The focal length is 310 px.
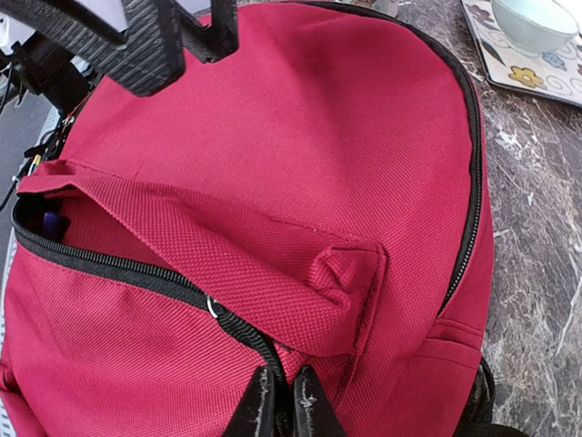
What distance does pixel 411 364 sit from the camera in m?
0.127

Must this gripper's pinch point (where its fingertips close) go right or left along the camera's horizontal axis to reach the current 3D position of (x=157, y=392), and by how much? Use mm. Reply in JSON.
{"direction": "left", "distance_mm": 49}

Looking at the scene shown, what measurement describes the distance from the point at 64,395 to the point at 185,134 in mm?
163

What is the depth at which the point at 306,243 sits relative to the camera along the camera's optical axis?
0.379 ft

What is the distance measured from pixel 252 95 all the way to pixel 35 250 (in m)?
0.143

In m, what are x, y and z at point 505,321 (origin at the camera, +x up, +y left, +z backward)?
(-0.074, -0.160, -0.177)

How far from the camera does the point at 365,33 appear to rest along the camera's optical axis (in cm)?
16.8

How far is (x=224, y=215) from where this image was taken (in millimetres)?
123

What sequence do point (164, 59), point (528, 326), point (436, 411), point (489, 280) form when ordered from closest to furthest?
point (164, 59), point (436, 411), point (489, 280), point (528, 326)

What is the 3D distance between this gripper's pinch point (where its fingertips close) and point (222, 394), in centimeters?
2.3

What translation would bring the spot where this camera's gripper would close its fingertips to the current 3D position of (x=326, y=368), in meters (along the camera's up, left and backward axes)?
(0.004, -0.014, 0.001)

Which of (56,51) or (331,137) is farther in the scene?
(56,51)

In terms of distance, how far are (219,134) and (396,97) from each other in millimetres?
98

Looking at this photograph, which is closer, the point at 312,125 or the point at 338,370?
the point at 338,370

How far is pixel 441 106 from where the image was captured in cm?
13.7

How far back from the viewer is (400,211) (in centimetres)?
12.1

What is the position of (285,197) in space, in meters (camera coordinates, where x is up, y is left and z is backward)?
(0.010, -0.002, -0.142)

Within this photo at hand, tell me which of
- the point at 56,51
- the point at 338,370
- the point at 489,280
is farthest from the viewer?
the point at 56,51

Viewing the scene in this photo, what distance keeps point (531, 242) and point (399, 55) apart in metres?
0.177

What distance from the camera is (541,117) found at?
0.237 metres

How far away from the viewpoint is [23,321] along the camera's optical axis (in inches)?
5.30

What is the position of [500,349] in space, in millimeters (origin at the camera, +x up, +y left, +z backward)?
(-92, -154, -169)

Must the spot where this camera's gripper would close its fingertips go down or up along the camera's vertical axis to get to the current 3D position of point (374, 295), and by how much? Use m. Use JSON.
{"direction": "up", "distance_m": 0.025}

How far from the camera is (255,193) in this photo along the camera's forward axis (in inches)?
5.77

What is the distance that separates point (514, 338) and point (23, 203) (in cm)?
34.2

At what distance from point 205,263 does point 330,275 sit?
0.037 meters

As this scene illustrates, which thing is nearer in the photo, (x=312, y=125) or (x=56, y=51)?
(x=312, y=125)
